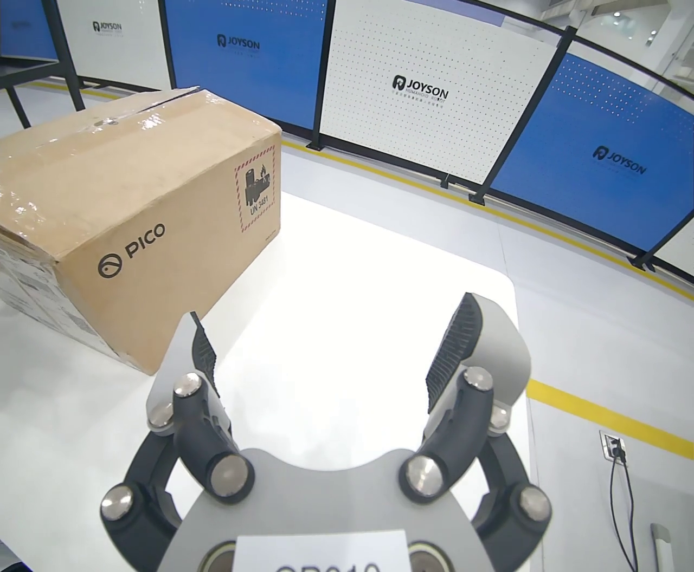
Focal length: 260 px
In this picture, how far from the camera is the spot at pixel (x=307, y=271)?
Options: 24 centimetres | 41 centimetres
41 centimetres
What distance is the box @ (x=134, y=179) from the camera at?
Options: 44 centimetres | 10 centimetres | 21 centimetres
21 centimetres
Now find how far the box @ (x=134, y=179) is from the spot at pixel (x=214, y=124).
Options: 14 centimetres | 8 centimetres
14 centimetres
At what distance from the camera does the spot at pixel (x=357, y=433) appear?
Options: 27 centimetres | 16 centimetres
27 centimetres
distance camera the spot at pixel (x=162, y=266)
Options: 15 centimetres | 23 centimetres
23 centimetres
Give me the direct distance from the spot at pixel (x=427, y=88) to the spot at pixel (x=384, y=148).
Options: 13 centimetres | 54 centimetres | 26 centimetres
54 centimetres
